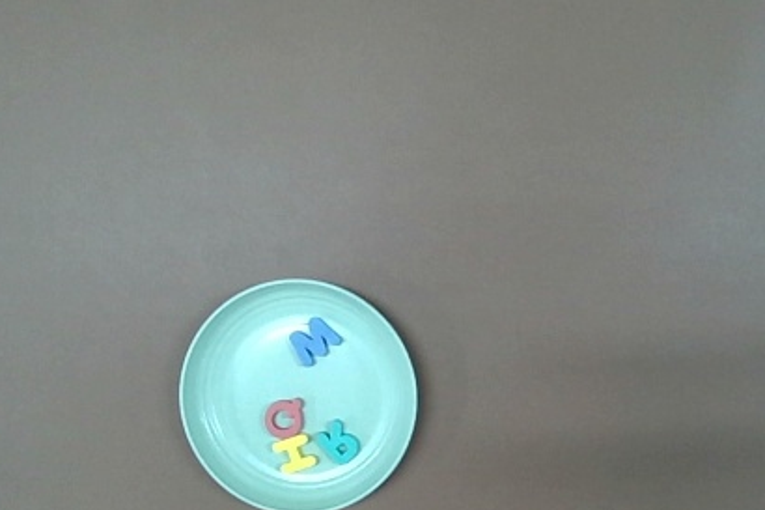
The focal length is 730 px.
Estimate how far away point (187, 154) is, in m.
0.609
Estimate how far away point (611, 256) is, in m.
0.611
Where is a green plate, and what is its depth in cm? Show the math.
Position in the image: (286, 342)
Endpoints: (180, 397), (417, 397)
Size in the image = 417 - 180 = 237 px
Physical size ≈ 19.8 cm
Depth = focal length · physical size / size in the image = 730 · 19.8 / 237 = 61.0 cm
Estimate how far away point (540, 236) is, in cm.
61.1
